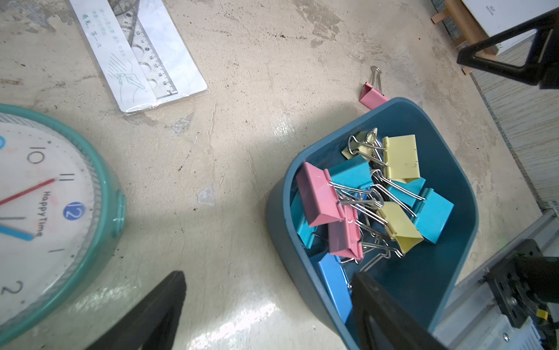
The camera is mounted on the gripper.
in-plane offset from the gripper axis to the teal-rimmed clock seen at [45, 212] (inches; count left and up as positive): [+4.8, +0.9]
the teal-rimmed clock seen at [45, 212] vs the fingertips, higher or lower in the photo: higher
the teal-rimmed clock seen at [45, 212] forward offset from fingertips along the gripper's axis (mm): 22
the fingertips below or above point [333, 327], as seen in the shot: above
